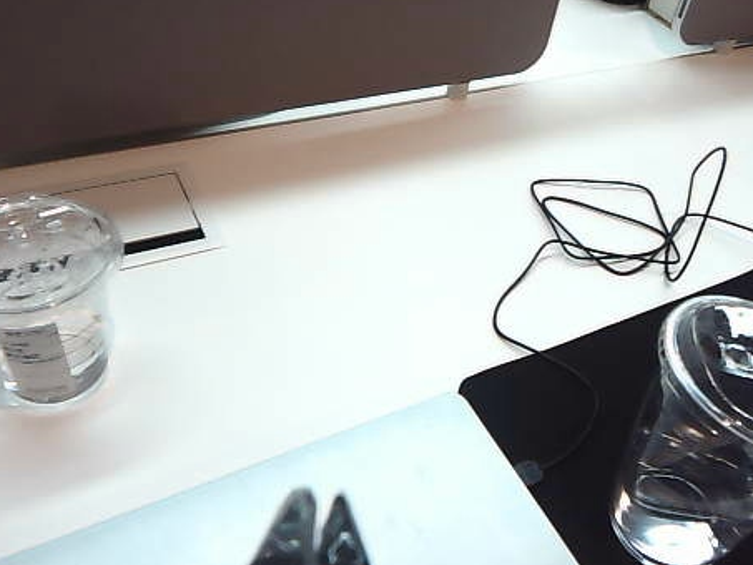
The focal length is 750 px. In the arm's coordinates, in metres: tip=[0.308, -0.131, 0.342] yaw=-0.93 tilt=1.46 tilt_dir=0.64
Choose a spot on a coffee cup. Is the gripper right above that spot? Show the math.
Coffee cup: pixel (738, 436)
Where the gripper would land: below the picture
Gap right in the picture: about 0.168 m
Gap up in the picture: about 0.160 m
Picture right, in the arm's axes = (cos(yaw), sin(yaw)) = (cos(-0.93), sin(-0.93)) = (0.598, -0.802)
Picture up, in the arm's axes = (-sin(yaw), cos(yaw)) = (0.802, 0.598)
Move = gap right * picture right + gap up * picture up = 0.168 * (0.598, -0.802) + 0.160 * (0.802, 0.598) = (0.229, -0.039) m
Goal = tip + move = (0.308, -0.131) + (0.229, -0.039) = (0.537, -0.170) m
Length of the move = sqrt(0.229^2 + (-0.039)^2) = 0.232 m
Lined up (within 0.02 m)? 0.232 >= 0.02, so no
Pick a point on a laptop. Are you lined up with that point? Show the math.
Laptop: pixel (398, 507)
Where the gripper would land: below the picture
Gap right in the picture: about 0.029 m
Gap up in the picture: about 0.196 m
Picture right, in the arm's axes = (cos(yaw), sin(yaw)) = (cos(-0.93), sin(-0.93)) = (0.598, -0.802)
Picture up, in the arm's axes = (-sin(yaw), cos(yaw)) = (0.802, 0.598)
Move = gap right * picture right + gap up * picture up = 0.029 * (0.598, -0.802) + 0.196 * (0.802, 0.598) = (0.175, 0.094) m
Goal = tip + move = (0.308, -0.131) + (0.175, 0.094) = (0.483, -0.037) m
Length of the move = sqrt(0.175^2 + 0.094^2) = 0.199 m
Lined up (within 0.02 m)? 0.199 >= 0.02, so no
